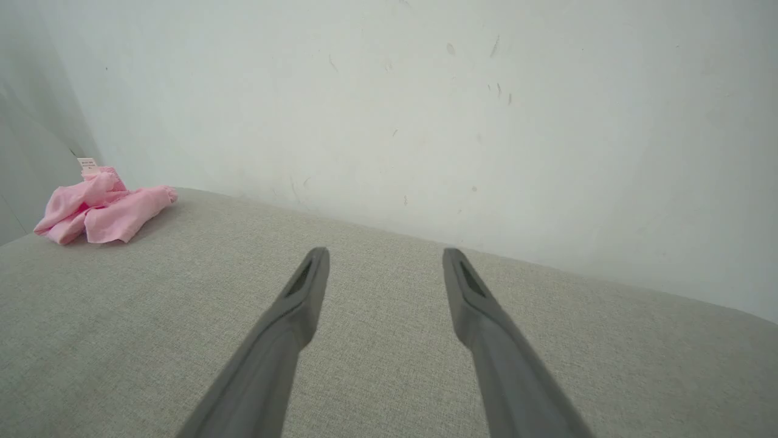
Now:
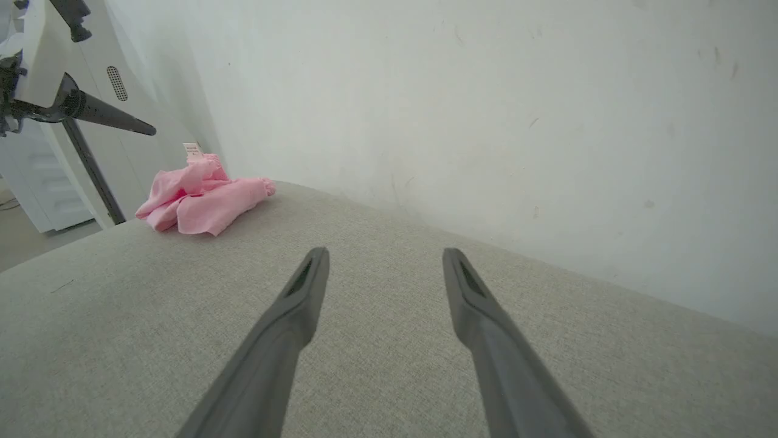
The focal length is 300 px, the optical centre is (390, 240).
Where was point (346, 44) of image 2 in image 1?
[234, 60]
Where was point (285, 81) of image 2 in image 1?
[173, 89]
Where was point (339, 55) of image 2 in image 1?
[228, 69]
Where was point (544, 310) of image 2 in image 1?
[396, 264]
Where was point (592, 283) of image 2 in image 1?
[430, 245]
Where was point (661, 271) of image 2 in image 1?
[487, 235]
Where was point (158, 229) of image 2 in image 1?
[63, 242]
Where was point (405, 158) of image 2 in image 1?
[299, 161]
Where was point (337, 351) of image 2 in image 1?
[254, 307]
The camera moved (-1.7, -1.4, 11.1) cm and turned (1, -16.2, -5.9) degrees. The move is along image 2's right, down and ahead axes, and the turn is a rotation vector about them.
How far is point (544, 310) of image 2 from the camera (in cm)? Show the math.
Match in image 1: (396, 264)
Lens distortion: small
With the camera's turn undone = (396, 264) rotated by (-1, 16.2, 5.9) degrees = (481, 276)
Disparity in x = 481 - 544 = -63 px
Pixels from centre = 481 - 390 = 91 px
Depth = (focal length × move right - pixels from centre × move ahead) / disparity = (300 × (-1.7) - 91 × 11.1) / (-63) = (-510 - 1010.1) / (-63) = -1520.1 / (-63) = 24.1 cm
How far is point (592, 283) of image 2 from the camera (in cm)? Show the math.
Match in image 1: (430, 245)
Lens distortion: small
With the camera's turn undone = (430, 245) rotated by (-1, 16.2, 5.9) degrees = (521, 260)
Disparity in x = 521 - 592 = -71 px
Pixels from centre = 521 - 390 = 131 px
Depth = (focal length × move right - pixels from centre × move ahead) / disparity = (300 × (-1.7) - 131 × 11.1) / (-71) = (-510 - 1454.1) / (-71) = -1964.1 / (-71) = 27.7 cm
